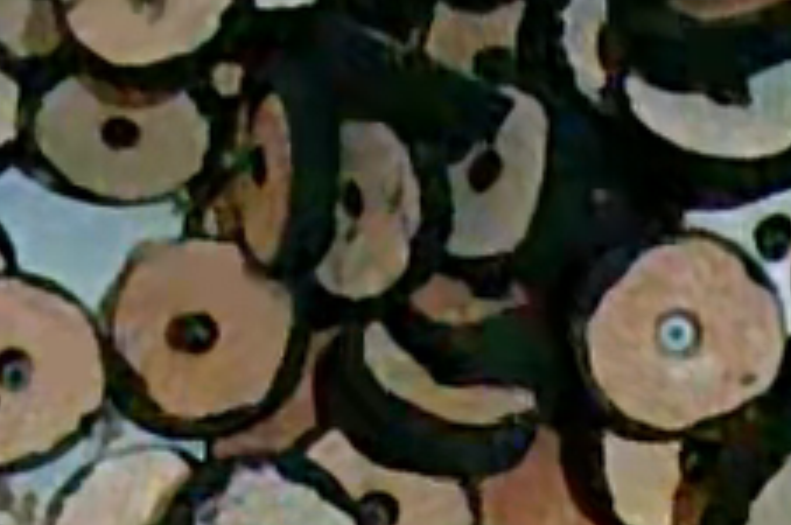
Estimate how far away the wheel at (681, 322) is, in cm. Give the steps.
Edge pixels: (575, 334), (787, 334)
Actual size ≈ 5.2 cm
Apparent size = 787 - 575 = 212 px
Focal length ≈ 1980 px
Depth = focal length × actual size / apparent size = 1980 × 5.2 / 212 = 48.6 cm
